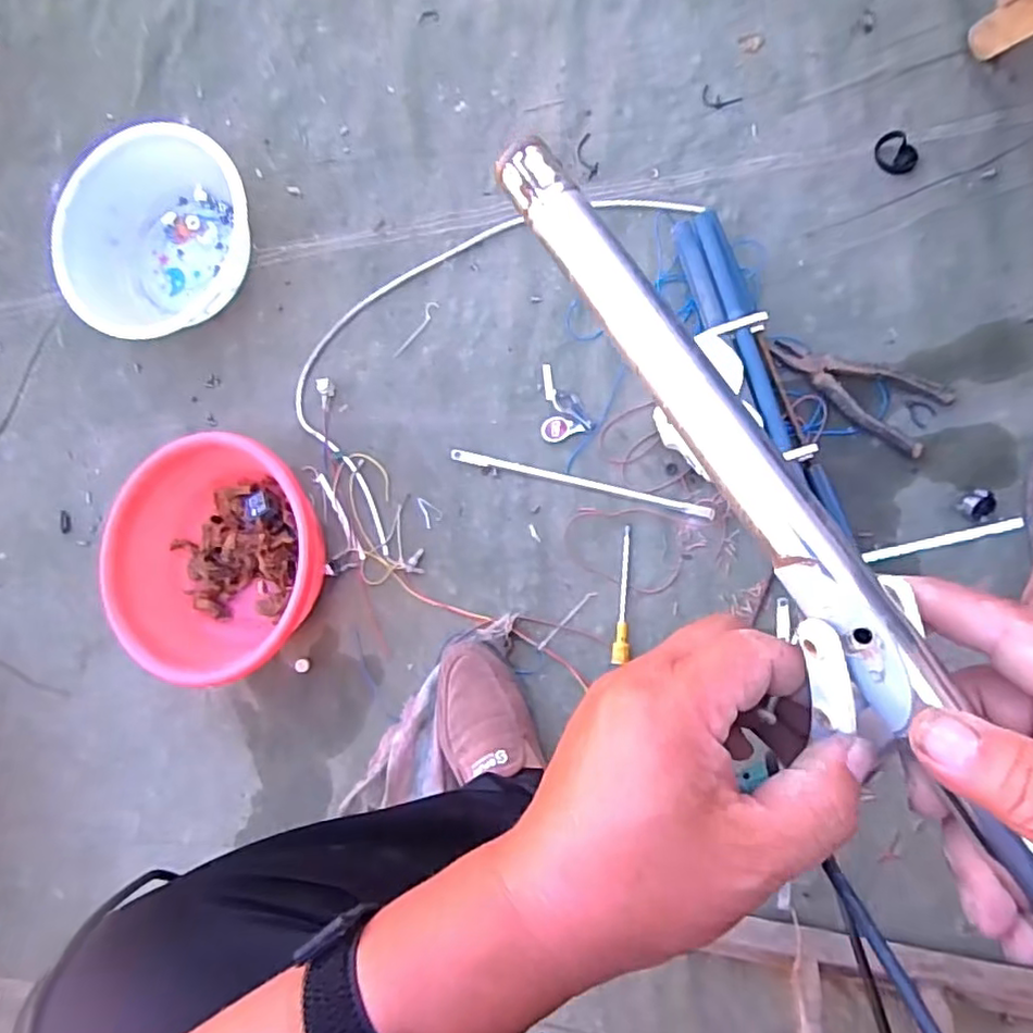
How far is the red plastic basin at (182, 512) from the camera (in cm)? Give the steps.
Endpoints: (212, 431), (212, 687)
Actual size ≈ 28.6 cm
Apparent size = 687 - 431 = 256 px
Focal length ≈ 680 px
Distance = focal length · actual size / apparent size = 680 · 28.6 / 256 = 76.0 cm
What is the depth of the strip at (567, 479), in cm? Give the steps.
Endpoints: (450, 454), (715, 516)
Actual size ≈ 28.8 cm
Apparent size = √((715 - 450)² + (516 - 454)²) = 272 px
Distance = focal length · actual size / apparent size = 680 · 28.8 / 272 = 72.0 cm
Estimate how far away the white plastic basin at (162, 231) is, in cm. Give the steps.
Endpoints: (150, 121), (150, 340)
Actual size ≈ 26.2 cm
Apparent size = 340 - 121 = 219 px
Distance = focal length · actual size / apparent size = 680 · 26.2 / 219 = 81.4 cm
